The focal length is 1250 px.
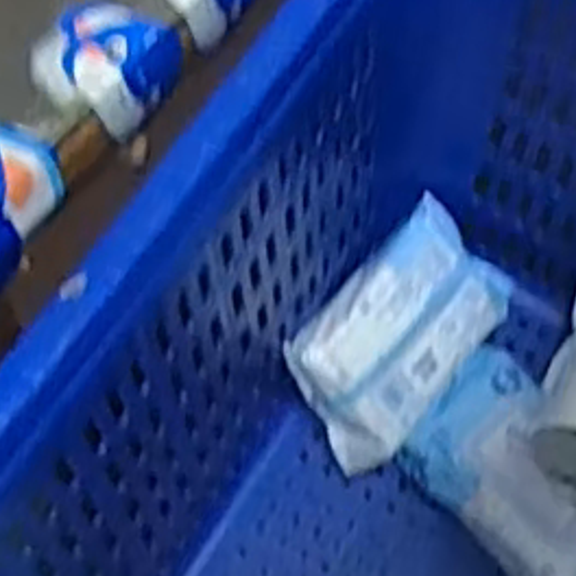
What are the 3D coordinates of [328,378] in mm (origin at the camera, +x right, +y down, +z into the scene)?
(27, 59, 850)

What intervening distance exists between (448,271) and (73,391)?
36.6cm

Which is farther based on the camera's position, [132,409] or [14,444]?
[132,409]

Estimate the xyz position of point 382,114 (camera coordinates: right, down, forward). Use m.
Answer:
(0.062, -0.112, 0.801)

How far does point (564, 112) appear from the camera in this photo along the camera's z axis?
77.6cm

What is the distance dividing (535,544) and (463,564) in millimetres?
56

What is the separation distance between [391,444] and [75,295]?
0.350 m

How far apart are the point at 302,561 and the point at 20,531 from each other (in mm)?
308

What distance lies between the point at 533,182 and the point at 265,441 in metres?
0.264

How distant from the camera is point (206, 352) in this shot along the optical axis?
0.724 meters

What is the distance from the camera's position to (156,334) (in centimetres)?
64.1

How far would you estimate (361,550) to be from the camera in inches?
34.76

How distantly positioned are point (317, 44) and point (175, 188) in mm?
123

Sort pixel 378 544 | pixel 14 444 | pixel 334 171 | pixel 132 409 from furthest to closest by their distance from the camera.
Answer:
pixel 378 544 → pixel 334 171 → pixel 132 409 → pixel 14 444

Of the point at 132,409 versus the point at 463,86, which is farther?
the point at 463,86

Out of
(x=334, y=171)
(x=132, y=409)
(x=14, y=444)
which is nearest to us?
(x=14, y=444)

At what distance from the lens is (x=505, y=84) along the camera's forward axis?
31.23 inches

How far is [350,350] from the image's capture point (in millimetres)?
852

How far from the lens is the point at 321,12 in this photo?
2.129ft

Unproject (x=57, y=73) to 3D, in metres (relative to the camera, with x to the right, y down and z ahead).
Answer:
(-0.116, -0.108, 0.620)

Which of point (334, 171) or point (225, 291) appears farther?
point (334, 171)

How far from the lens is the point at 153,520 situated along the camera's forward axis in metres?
0.800

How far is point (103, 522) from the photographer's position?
710mm
